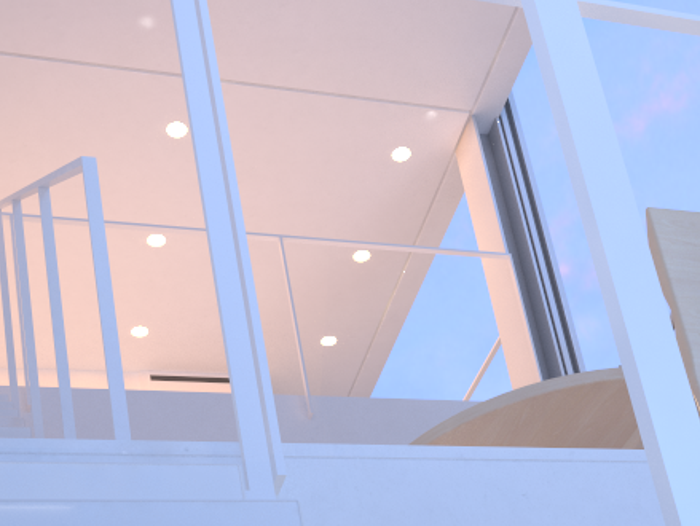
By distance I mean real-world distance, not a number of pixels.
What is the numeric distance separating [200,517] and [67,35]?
3.23 m

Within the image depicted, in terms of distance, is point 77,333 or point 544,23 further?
point 77,333

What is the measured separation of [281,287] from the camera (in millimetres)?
4681

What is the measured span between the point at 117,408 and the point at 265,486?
65 cm

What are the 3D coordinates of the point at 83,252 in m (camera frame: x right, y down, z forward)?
(-0.82, -0.01, 4.41)

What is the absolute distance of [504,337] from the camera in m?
3.85

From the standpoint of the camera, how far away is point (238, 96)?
402cm

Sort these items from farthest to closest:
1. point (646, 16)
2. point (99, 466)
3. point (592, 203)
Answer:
point (646, 16), point (99, 466), point (592, 203)

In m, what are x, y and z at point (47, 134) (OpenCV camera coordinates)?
(-0.83, -0.31, 4.03)

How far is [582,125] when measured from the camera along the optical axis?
0.45 m

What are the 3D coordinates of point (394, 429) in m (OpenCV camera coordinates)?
(0.11, 0.41, 3.37)

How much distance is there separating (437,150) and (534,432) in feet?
8.72

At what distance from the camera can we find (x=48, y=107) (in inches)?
156

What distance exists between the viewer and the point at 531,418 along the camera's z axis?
1.66 metres

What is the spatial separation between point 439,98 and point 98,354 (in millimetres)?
1541

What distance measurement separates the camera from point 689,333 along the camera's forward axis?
4.63 ft

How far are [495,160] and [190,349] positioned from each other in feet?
4.42

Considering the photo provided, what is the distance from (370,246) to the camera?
371cm

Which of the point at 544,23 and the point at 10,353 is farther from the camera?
the point at 10,353

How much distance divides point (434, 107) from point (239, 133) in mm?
568

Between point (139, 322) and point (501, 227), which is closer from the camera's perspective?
point (501, 227)

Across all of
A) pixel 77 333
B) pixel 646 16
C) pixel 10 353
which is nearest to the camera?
pixel 646 16

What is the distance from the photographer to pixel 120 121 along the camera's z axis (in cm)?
403
